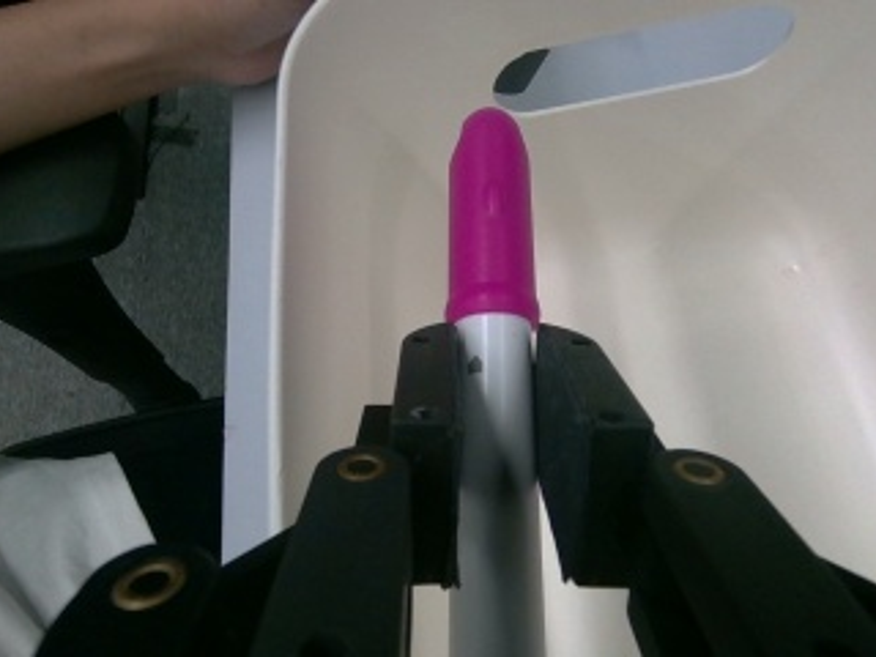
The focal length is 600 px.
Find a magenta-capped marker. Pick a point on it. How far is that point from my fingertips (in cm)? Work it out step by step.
Where the fingertips would meet: pixel (482, 363), depth ≈ 11.2 cm
Magenta-capped marker: pixel (491, 239), depth ≈ 11.7 cm
Ahead = object depth - fingertip depth = 11.7 - 11.2 = 0.5 cm
Right of the fingertips ≈ 0.2 cm
Down from the fingertips ≈ -2.4 cm
Distance = √(ahead² + right² + down²) = √(0.5² + 0.2² + (-2.4)²) = 2.5 cm
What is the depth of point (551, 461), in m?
0.09
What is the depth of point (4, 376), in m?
1.08
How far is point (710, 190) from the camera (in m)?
0.23
